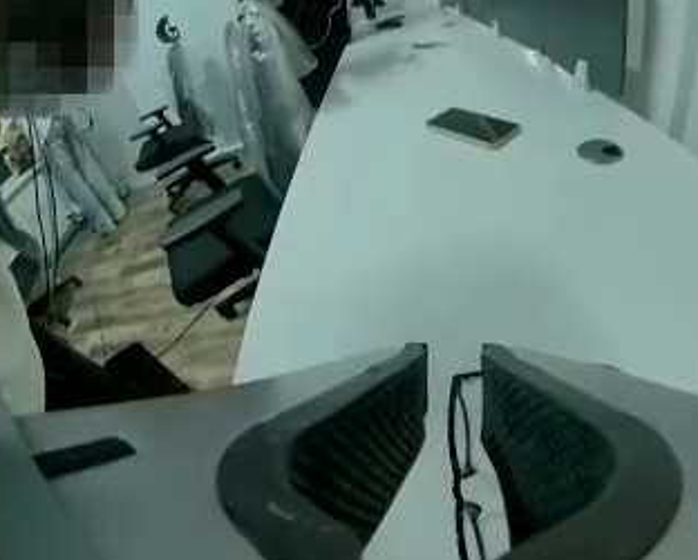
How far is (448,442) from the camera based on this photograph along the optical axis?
9.65 inches

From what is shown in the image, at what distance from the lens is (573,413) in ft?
0.212

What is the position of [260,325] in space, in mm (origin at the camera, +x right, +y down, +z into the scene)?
(-94, 50, 384)

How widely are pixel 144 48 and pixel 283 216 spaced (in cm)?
256.8

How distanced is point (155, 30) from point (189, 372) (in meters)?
2.189

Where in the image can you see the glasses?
(461, 469)

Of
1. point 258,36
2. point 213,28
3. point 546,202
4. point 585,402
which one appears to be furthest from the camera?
point 213,28

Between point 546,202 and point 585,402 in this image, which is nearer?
point 585,402

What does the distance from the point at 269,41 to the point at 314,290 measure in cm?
69.5

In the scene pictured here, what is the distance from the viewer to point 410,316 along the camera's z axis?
0.323 metres

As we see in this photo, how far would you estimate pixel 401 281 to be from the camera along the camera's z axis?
354mm

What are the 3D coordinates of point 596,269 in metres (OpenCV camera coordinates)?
(0.228, 0.003, 0.266)

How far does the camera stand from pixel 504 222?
347mm

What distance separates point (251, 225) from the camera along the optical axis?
1044 millimetres

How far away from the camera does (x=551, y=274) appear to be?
286 mm

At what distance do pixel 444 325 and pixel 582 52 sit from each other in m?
0.556

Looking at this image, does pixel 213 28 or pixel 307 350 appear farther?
pixel 213 28

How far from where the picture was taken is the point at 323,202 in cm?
49.6
